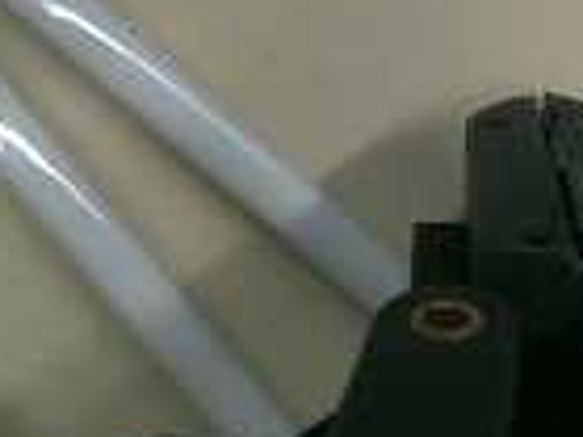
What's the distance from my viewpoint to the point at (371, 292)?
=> 11.1 cm
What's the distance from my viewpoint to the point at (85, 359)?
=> 11.1 cm
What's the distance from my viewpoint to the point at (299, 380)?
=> 11.0 cm
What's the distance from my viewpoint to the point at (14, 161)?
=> 11.4 cm
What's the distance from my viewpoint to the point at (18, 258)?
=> 11.3 cm
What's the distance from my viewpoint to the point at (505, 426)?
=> 5.7 cm
